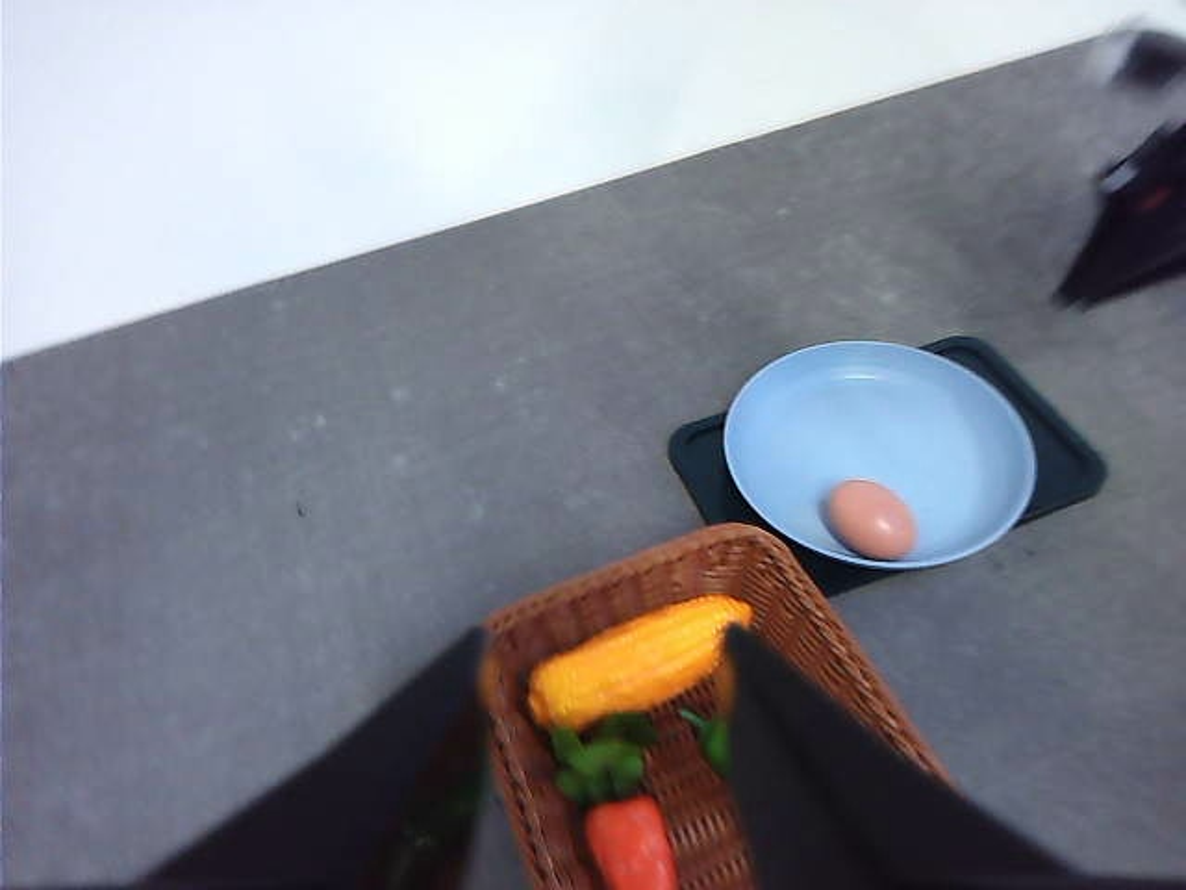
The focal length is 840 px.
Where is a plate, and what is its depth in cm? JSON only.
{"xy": [892, 416], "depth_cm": 63.2}
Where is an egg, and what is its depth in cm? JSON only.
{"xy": [871, 518], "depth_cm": 52.7}
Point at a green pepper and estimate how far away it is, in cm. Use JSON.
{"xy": [710, 731], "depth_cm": 45.0}
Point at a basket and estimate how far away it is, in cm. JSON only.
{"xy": [738, 560], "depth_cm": 50.6}
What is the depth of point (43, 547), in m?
0.61
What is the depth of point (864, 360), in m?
0.65
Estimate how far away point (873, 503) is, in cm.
53.2
